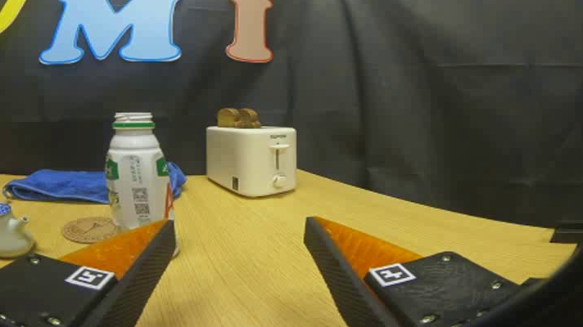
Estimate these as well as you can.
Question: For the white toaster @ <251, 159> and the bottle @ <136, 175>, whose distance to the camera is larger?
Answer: The white toaster, I'd say.

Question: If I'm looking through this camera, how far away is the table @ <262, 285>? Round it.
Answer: About 21 cm from the camera.

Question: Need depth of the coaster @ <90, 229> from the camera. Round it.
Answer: I'd estimate 23 cm.

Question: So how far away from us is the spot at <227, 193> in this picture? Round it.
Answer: Approximately 49 cm.

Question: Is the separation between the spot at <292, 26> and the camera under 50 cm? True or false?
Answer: false

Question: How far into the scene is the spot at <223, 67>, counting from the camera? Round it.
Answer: Around 61 cm.

